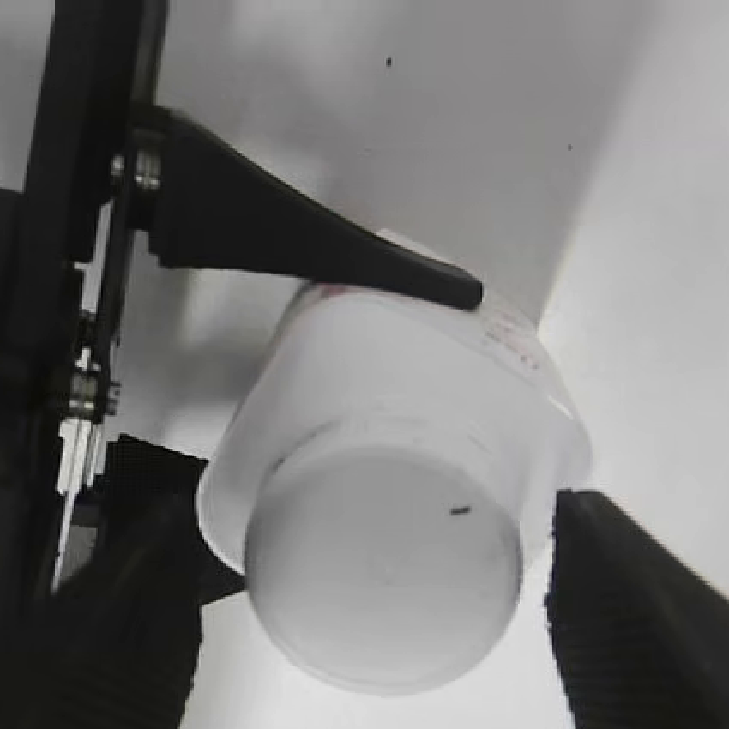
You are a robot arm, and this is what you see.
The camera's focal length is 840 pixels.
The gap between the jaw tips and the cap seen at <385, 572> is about 1.0 cm.
